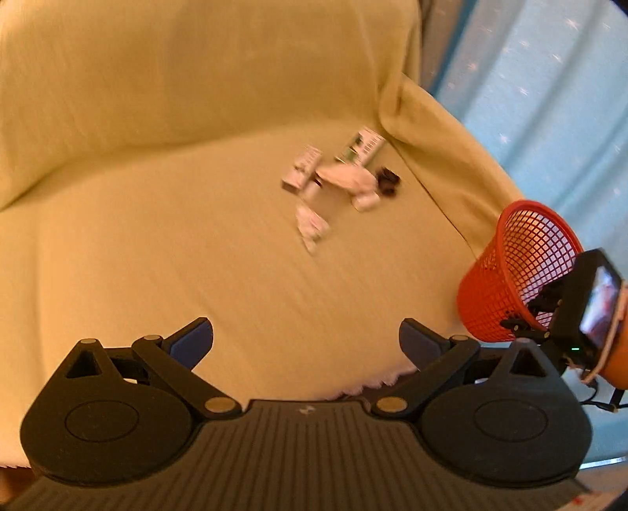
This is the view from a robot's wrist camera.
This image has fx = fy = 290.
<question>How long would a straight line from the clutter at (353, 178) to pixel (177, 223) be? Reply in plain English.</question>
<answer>About 349 mm, straight-line.</answer>
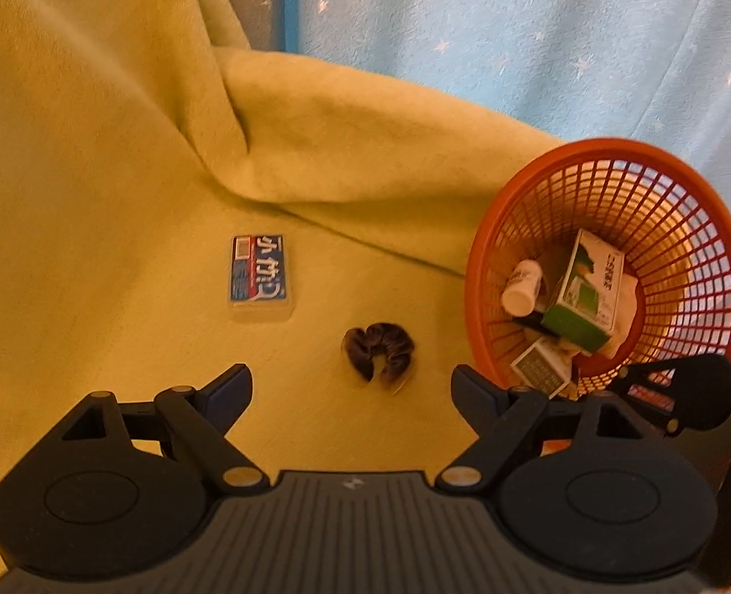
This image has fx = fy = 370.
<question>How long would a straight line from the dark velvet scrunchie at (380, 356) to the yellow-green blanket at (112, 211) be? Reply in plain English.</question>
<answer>About 260 mm, straight-line.</answer>
